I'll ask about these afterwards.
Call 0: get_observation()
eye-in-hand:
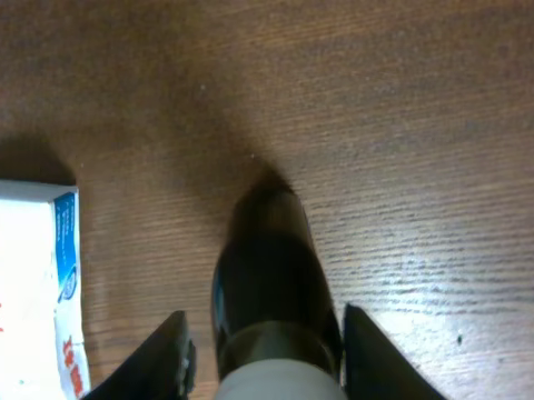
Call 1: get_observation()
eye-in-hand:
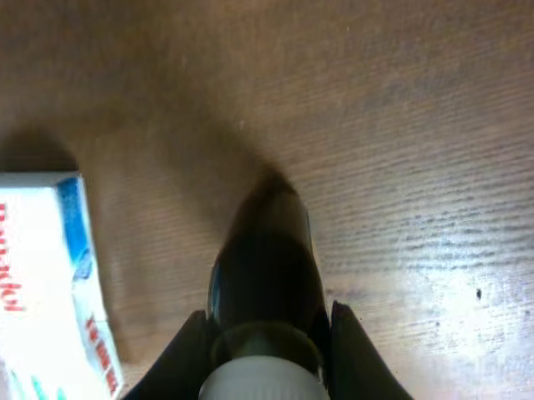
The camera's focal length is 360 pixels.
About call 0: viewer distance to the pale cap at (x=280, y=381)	65 millimetres
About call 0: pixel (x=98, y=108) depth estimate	143 millimetres
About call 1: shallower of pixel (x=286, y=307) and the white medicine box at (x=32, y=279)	Pixel (x=286, y=307)
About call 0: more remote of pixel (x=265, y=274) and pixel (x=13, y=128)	Pixel (x=13, y=128)
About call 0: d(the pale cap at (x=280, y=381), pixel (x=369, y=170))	106 millimetres
